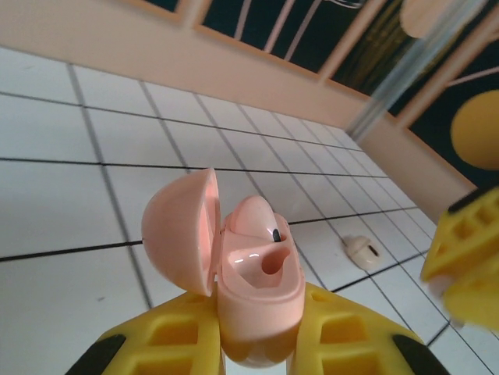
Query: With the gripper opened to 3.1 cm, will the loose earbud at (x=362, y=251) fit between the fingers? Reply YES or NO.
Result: NO.
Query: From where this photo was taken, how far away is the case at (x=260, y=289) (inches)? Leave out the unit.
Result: 2.6
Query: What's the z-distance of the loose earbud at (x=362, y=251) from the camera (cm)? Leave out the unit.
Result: 41.0
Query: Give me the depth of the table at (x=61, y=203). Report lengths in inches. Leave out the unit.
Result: 10.2
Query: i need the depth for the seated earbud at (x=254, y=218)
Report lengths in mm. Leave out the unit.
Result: 85
